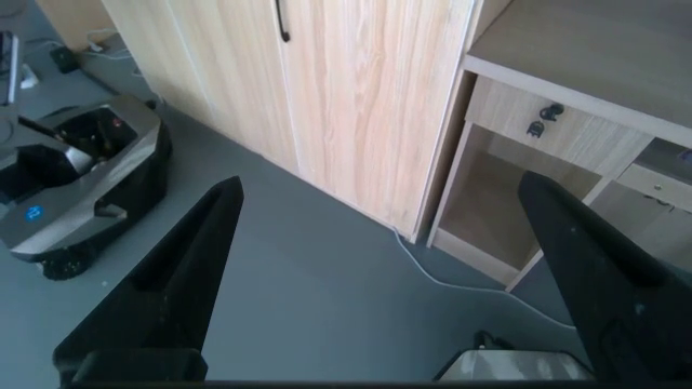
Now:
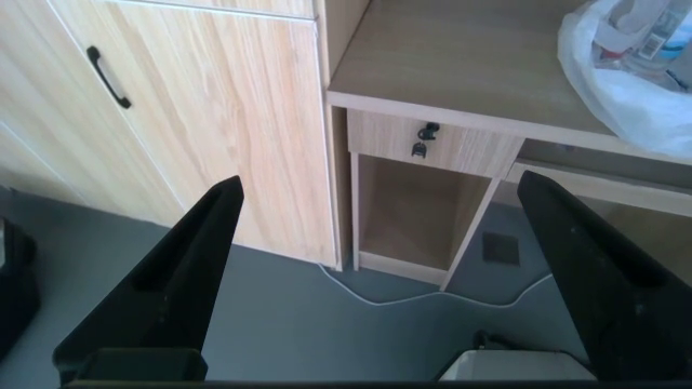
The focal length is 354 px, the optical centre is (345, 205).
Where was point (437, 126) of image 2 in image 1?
[561, 108]
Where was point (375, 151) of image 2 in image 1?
[490, 124]
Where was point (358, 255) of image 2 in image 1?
[435, 231]
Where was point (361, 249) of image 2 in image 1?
[440, 226]
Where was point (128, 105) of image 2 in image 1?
[287, 39]
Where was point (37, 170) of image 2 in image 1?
[191, 86]
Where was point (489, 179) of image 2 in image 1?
[598, 177]
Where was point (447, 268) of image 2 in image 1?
[520, 268]
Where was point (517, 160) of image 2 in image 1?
[636, 161]
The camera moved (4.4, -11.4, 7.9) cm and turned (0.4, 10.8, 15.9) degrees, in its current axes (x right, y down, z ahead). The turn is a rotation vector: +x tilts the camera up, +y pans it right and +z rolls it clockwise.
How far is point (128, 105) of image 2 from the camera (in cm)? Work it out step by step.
Same point in image 1: (287, 39)
Lens distortion: small
With the camera's turn undone = (287, 39) rotated by (-0.4, -10.8, -15.9) degrees = (170, 65)
Shift in x = 170 − 128 = 42 px
Pixels from centre = 170 − 345 = -175 px
Depth = (focal length × move right − pixels from centre × move ahead) / shift = (354 × 4.4 − (-175) × 7.9) / 42 = (1557.6 − (-1382.5)) / 42 = 2940.1 / 42 = 70.0 cm
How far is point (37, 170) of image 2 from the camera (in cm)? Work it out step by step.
Same point in image 1: (191, 86)
Lens distortion: small
With the camera's turn undone = (191, 86) rotated by (-0.4, -10.8, -15.9) degrees = (73, 137)
Shift in x = 73 − 37 = 36 px
Pixels from centre = 73 − 345 = -272 px
Depth = (focal length × move right − pixels from centre × move ahead) / shift = (354 × 4.4 − (-272) × 7.9) / 36 = (1557.6 − (-2148.8)) / 36 = 3706.4 / 36 = 103.0 cm
